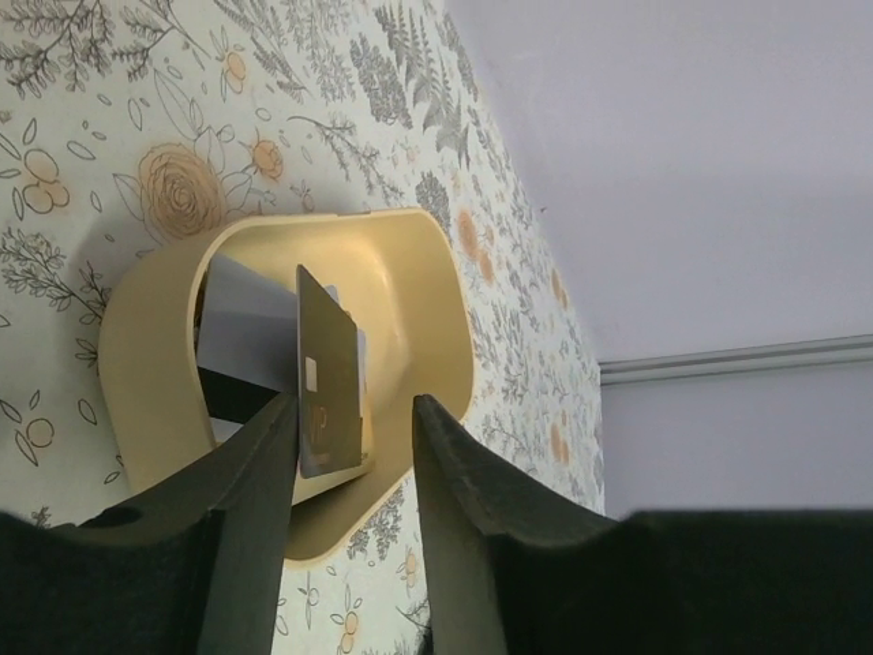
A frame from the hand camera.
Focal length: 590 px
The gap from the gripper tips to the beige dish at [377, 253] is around 15.8 centimetres.
